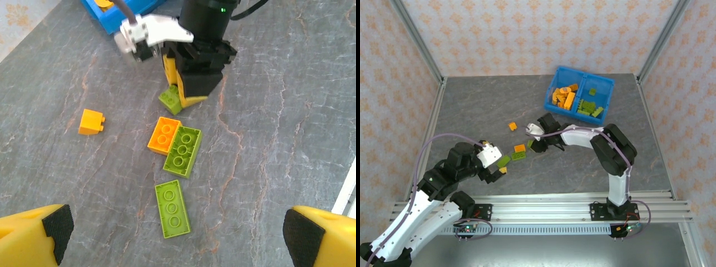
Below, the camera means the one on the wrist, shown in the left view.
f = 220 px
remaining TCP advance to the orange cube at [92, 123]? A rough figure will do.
24 cm

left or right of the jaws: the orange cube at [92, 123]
Left

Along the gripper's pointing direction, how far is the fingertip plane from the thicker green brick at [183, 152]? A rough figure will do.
19 cm

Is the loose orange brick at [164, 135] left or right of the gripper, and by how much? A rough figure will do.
Left 2 cm

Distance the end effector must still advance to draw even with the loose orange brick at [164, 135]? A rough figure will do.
20 cm

